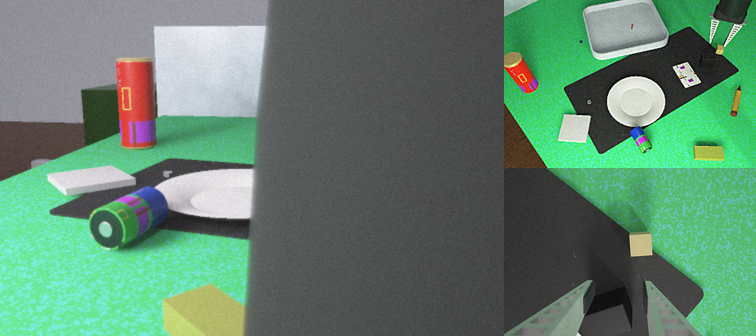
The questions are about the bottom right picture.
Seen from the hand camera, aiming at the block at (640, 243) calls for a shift up.
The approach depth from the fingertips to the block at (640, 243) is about 4 centimetres.
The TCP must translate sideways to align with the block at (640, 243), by 2 centimetres right.
